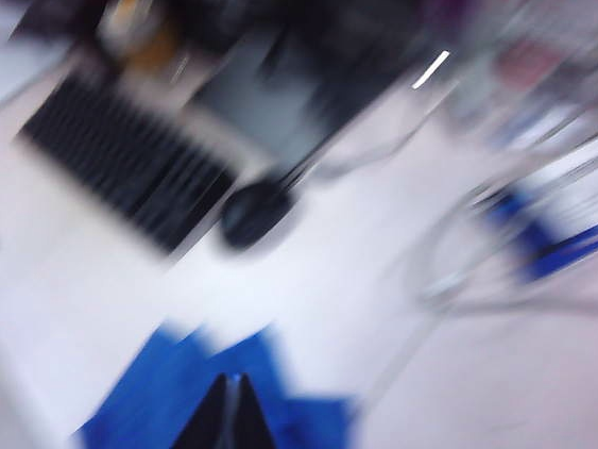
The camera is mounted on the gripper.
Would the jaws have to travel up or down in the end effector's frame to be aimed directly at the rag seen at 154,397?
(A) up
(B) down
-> (B) down
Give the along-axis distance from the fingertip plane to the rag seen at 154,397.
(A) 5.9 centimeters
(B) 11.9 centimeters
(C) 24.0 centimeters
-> (C) 24.0 centimeters
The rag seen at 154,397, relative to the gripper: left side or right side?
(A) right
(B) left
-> (B) left
